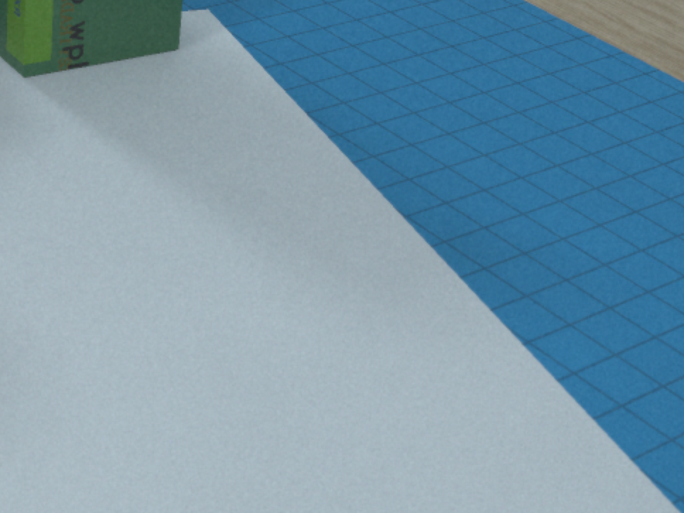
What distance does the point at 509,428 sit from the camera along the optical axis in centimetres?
42.8

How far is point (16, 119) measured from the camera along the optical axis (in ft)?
1.757

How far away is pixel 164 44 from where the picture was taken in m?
0.588

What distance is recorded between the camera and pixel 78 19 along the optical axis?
1.841 feet

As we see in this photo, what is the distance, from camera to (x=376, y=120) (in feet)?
1.860

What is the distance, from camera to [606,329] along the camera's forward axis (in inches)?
18.67

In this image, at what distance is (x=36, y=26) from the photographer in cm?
55.3

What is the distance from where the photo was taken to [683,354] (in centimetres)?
46.9
